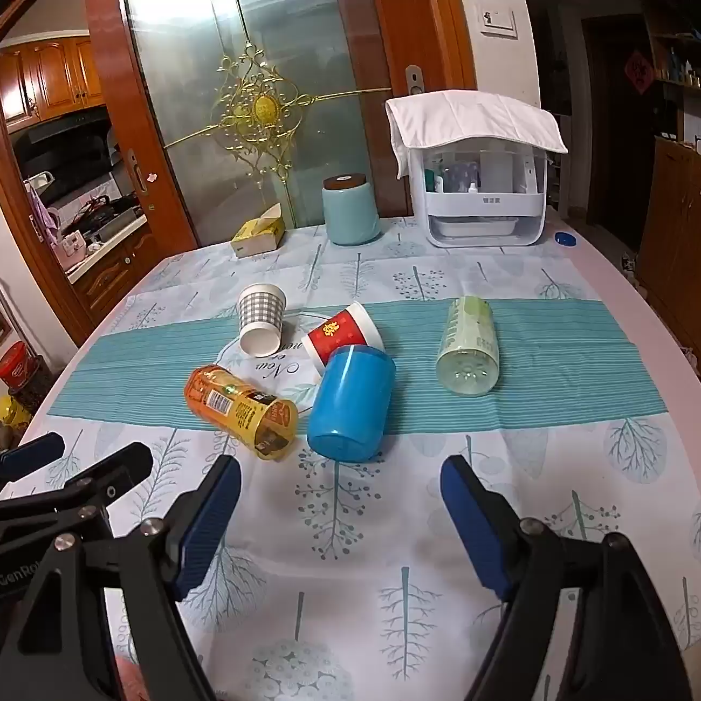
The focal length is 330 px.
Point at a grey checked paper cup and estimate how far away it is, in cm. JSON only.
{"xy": [259, 302], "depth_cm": 42.1}
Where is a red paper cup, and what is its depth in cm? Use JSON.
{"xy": [352, 327], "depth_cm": 35.0}
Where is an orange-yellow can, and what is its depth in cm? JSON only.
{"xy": [262, 419], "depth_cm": 28.4}
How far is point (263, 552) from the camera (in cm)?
25.2
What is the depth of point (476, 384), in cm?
32.2
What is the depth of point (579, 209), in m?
2.266
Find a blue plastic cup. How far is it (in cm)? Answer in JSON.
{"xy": [349, 410], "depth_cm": 28.3}
